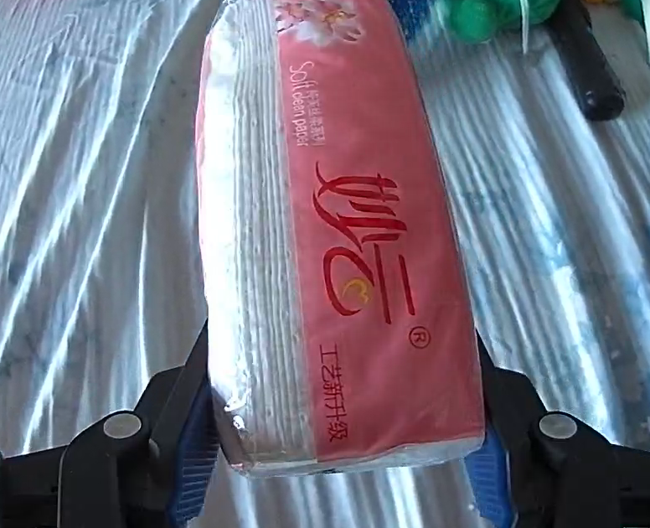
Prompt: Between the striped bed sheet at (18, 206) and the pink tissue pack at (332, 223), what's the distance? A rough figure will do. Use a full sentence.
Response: The pink tissue pack at (332, 223) lies at a distance from the striped bed sheet at (18, 206) of about 35 centimetres.

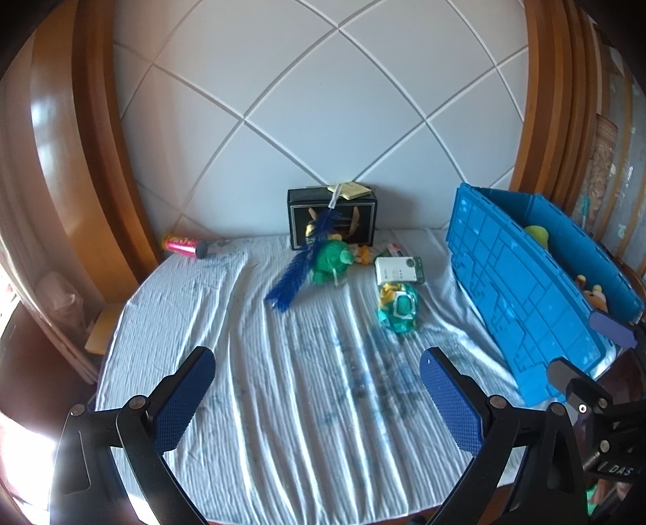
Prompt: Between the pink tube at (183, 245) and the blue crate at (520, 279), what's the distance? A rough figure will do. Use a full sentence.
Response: The blue crate at (520, 279) lies at a distance from the pink tube at (183, 245) of about 100 centimetres.

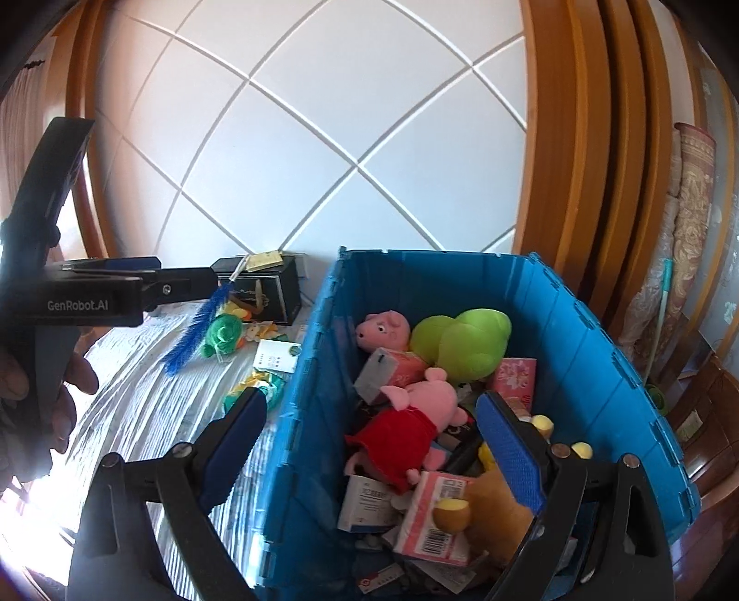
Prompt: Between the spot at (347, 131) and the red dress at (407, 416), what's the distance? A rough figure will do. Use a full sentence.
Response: The red dress at (407, 416) lies at a distance from the spot at (347, 131) of about 67 centimetres.

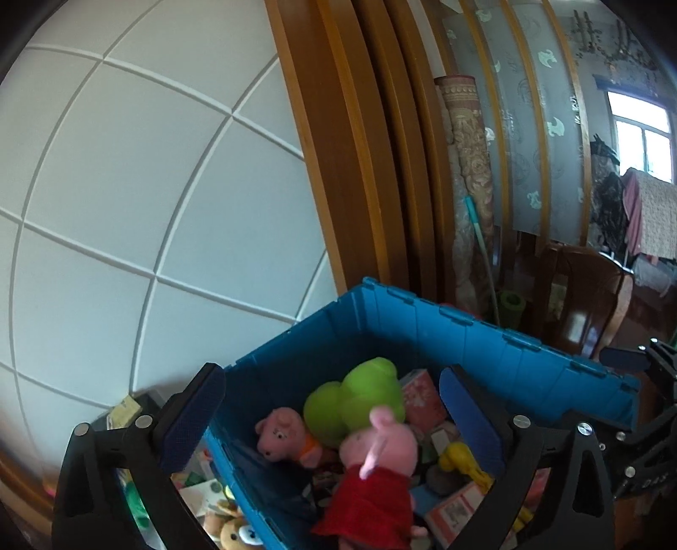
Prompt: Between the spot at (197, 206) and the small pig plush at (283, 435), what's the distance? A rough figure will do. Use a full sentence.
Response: The small pig plush at (283, 435) lies at a distance from the spot at (197, 206) of about 52 centimetres.

